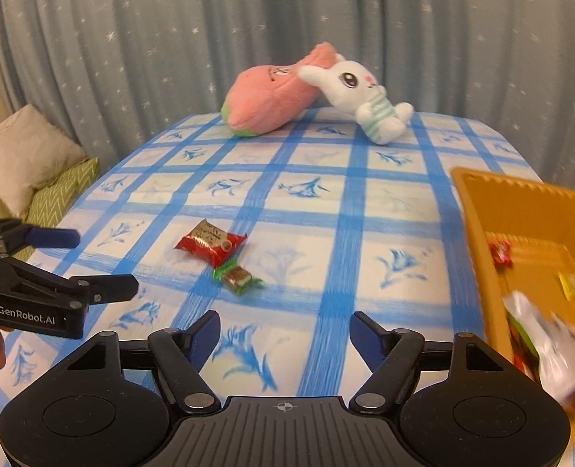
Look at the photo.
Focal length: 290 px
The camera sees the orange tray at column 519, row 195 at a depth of 24.4 centimeters.
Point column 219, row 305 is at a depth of 24.8 centimeters.
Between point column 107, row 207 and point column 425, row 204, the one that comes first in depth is point column 425, row 204.
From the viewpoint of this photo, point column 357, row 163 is 41.5 centimeters away.
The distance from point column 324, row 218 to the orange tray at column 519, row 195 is 23.0 centimeters.
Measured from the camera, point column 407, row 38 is 51.8 centimeters away.
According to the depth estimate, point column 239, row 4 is 55.8 centimeters from the camera.
